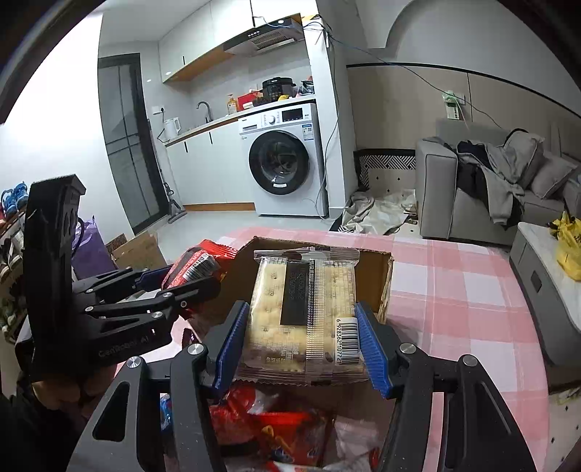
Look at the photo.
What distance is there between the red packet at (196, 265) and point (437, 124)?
218.6 cm.
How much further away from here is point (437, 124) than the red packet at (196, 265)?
129.2 cm.
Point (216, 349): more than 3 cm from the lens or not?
Yes.
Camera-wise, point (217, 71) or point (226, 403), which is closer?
Point (226, 403).
